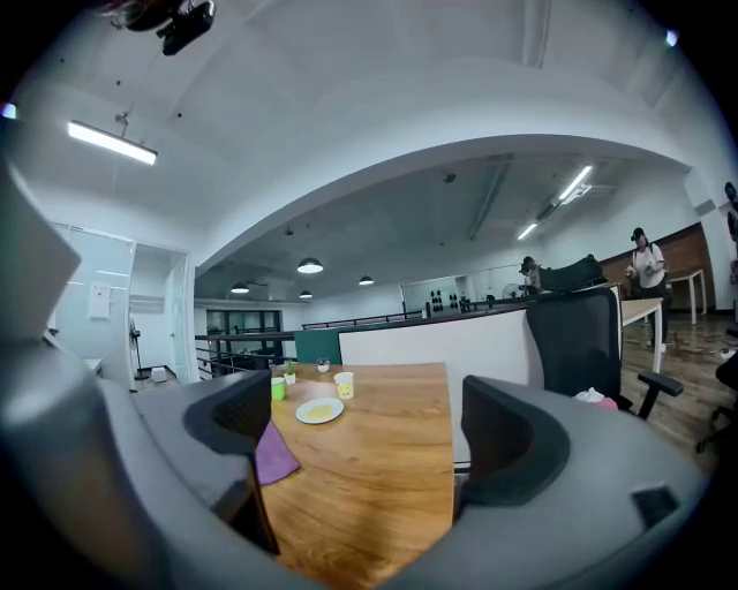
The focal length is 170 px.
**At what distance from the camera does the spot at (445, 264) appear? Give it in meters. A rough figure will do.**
4.9 m

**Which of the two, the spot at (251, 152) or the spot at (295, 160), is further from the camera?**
the spot at (251, 152)

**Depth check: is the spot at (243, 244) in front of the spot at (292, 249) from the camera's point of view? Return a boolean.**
true

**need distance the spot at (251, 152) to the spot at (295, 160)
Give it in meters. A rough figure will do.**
1.3 m

